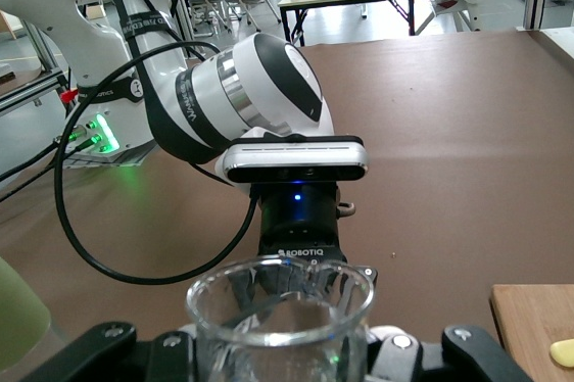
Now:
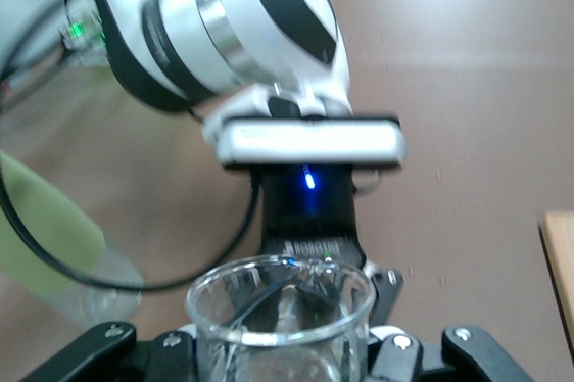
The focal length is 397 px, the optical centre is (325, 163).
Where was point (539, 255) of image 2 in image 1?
[491, 327]
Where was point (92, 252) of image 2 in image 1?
[35, 330]
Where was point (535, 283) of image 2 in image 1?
hidden
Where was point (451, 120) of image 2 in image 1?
[407, 204]
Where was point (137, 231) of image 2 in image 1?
[92, 319]
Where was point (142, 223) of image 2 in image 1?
[99, 311]
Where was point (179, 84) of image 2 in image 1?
moved
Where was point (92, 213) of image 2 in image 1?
[50, 303]
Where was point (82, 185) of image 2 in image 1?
[46, 276]
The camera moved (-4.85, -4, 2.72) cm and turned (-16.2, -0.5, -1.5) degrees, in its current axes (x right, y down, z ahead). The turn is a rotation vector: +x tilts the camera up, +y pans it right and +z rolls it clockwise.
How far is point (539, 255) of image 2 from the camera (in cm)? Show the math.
In image 1: (491, 327)
Lens distortion: small
With the camera's turn undone = (491, 327) rotated by (16.2, 0.5, 1.5) degrees = (480, 211)
Disparity in x = 480 - 539 = -59 px
Pixels from centre = 480 - 325 = 155 px
Depth = (focal length × move right - pixels from centre × move ahead) / disparity = (397 × (-4.85) - 155 × 2.72) / (-59) = (-1925.45 - 421.6) / (-59) = -2347.05 / (-59) = 39.8 cm
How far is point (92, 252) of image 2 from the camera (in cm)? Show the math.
In image 1: (35, 330)
Lens distortion: small
With the camera's turn undone = (35, 330) rotated by (16.2, 0.5, 1.5) degrees = (58, 202)
Disparity in y = 202 - 252 = -50 px
Pixels from centre = 202 - 163 = 39 px
Depth = (focal length × move down - pixels from centre × move ahead) / disparity = (397 × (-4) - 39 × 2.72) / (-50) = (-1588 - 106.08) / (-50) = -1694.08 / (-50) = 33.9 cm
